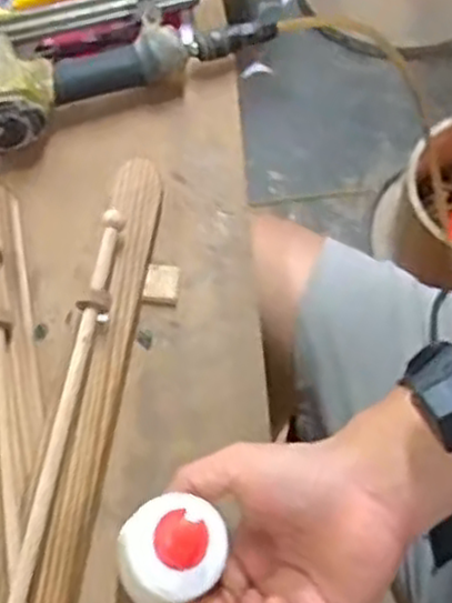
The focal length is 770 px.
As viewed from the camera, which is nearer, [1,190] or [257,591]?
[257,591]

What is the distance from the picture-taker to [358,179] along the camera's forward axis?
4.451 feet

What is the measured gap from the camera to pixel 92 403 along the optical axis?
0.549 meters

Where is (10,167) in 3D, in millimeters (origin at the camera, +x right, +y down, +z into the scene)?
(-184, -114, 638)

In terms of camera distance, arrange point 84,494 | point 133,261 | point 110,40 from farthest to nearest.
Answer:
point 110,40 → point 133,261 → point 84,494

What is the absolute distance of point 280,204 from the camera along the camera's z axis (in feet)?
4.297

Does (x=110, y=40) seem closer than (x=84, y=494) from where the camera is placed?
No

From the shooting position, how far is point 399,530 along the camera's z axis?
17.29 inches

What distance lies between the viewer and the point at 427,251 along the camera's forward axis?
90.3 cm

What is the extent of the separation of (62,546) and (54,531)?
11mm

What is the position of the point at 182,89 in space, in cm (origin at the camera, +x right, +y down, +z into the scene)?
(-3.8, -18.8, 66.9)

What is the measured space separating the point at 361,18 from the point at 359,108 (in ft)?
0.546

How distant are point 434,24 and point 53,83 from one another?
987 millimetres

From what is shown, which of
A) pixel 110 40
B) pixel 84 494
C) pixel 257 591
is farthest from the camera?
pixel 110 40

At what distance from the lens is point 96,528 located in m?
0.539

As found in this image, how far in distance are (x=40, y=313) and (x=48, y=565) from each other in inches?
7.01

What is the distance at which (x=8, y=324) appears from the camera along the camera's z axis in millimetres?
566

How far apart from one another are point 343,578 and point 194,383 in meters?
0.175

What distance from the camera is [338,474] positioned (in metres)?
0.450

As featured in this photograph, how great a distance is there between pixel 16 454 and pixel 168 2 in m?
0.417

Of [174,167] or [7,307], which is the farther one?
[174,167]

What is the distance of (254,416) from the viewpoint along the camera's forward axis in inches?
22.28

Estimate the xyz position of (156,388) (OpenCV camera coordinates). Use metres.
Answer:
(-0.052, 0.061, 0.572)
